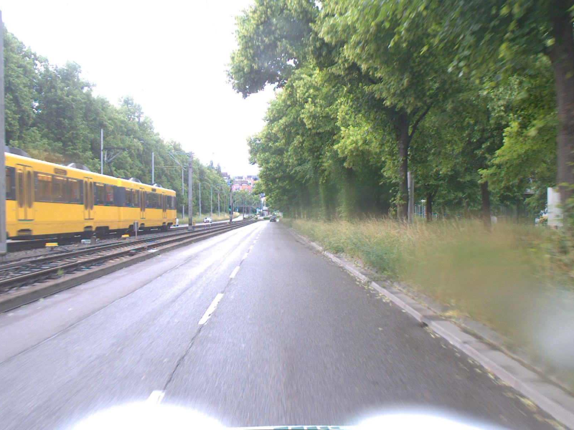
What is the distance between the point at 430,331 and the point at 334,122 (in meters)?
18.8

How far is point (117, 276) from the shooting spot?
13864 millimetres

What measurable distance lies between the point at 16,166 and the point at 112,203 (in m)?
13.0

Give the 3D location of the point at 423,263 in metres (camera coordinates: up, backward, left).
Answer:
(-0.90, -11.25, -2.66)

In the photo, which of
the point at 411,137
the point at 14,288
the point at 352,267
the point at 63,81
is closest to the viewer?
the point at 14,288

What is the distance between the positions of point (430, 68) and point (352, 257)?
796 centimetres

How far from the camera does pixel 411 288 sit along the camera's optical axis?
10.6 meters

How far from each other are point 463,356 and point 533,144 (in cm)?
1524

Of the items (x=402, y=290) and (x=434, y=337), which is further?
(x=402, y=290)

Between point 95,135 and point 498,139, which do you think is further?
point 95,135

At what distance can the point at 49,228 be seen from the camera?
977 inches

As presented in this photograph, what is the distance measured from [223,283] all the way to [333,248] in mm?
9967

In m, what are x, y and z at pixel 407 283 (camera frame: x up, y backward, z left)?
(-1.24, -10.89, -2.27)

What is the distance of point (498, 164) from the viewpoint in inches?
944

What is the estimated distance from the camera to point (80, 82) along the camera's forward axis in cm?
6211

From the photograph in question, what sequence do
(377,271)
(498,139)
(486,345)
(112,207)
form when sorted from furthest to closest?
(112,207), (498,139), (377,271), (486,345)

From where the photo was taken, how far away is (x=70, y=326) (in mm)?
7704

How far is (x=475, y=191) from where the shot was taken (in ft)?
125

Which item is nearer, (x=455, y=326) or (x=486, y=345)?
(x=486, y=345)

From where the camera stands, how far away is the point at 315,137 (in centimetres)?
3057

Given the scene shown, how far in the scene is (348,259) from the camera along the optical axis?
60.8 feet

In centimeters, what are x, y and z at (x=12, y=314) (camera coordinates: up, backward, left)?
(-140, -853, 404)

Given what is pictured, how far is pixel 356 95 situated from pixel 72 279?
11.2 metres
